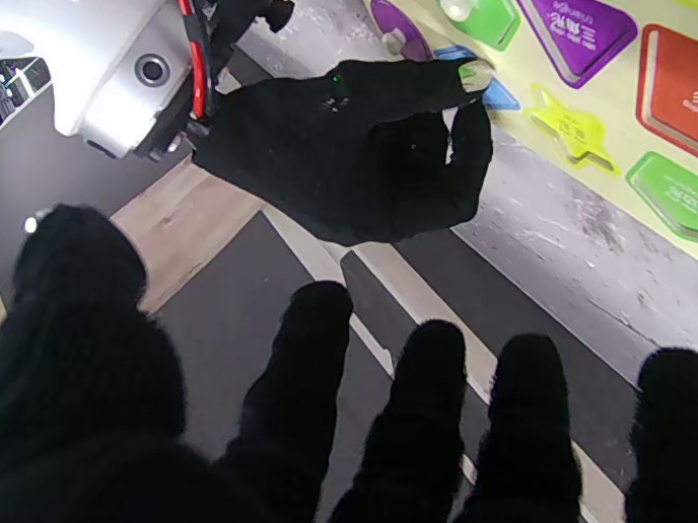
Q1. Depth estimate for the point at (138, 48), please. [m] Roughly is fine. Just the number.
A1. 0.21

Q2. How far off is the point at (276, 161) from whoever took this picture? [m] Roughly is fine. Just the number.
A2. 0.24

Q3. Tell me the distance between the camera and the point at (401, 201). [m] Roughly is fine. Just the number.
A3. 0.27

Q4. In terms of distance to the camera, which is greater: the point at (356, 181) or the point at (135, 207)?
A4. point at (135, 207)

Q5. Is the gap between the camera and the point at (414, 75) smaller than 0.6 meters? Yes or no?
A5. Yes

